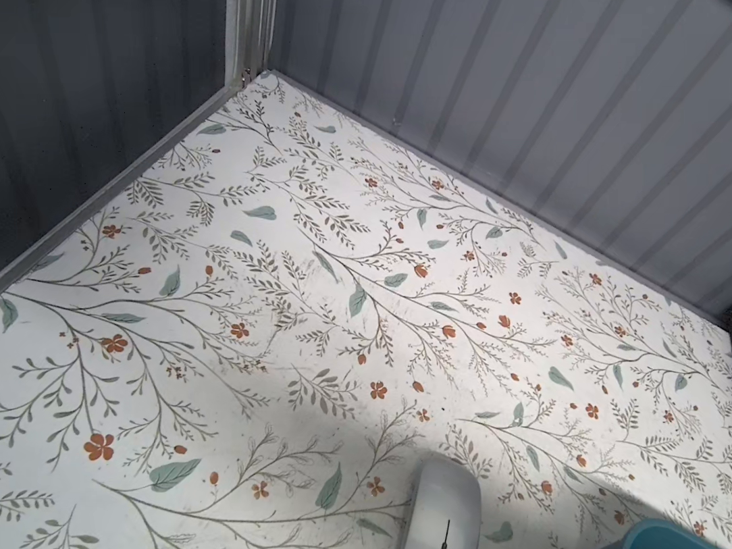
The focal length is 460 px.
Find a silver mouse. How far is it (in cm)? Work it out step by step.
Position in the image: (442, 529)
Edge pixels: (404, 531), (476, 548)
Span in pixels = √((476 - 404)² + (548 - 531)²) = 74 px
True span ≈ 5.5 cm
Depth = focal length × true span / span in pixels = 460 × 5.5 / 74 = 34.2 cm
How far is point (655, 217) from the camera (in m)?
0.60
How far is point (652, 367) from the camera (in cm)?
54.7
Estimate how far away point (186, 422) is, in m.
0.34
